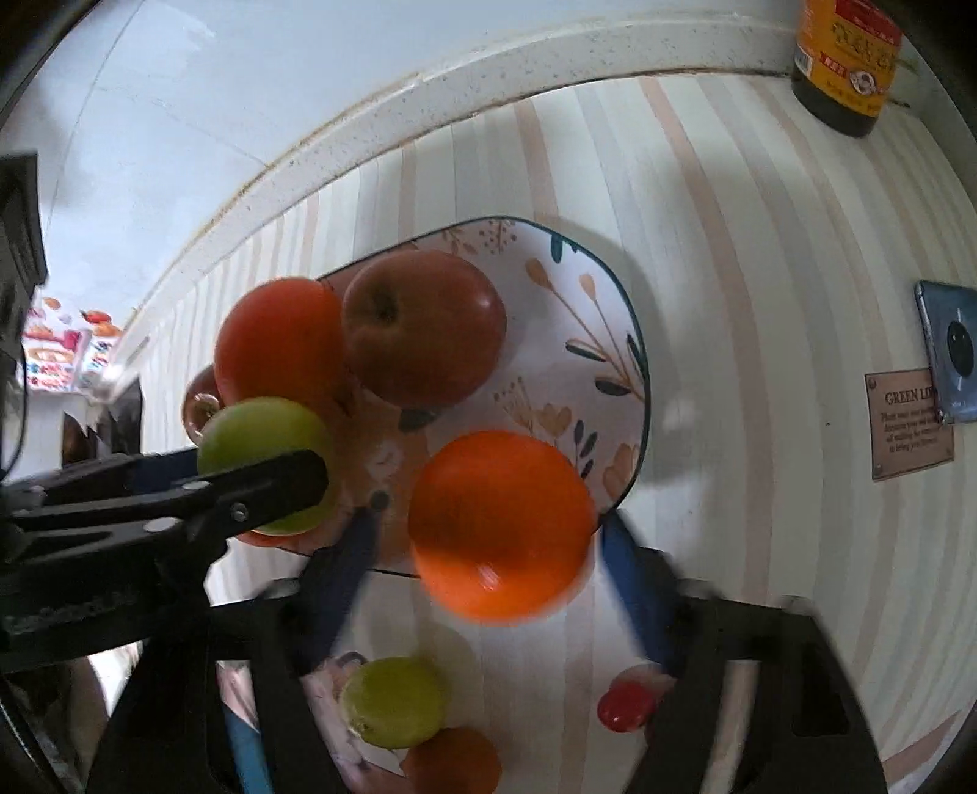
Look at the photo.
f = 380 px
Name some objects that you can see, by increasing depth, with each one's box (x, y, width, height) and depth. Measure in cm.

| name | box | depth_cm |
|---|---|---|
| small red fruit | [597, 680, 61, 53] | 12.2 |
| red apple | [342, 250, 165, 159] | 12.3 |
| green fruit | [340, 657, 108, 92] | 13.5 |
| white floral plate | [245, 217, 405, 353] | 15.1 |
| red apple | [181, 365, 43, 80] | 17.7 |

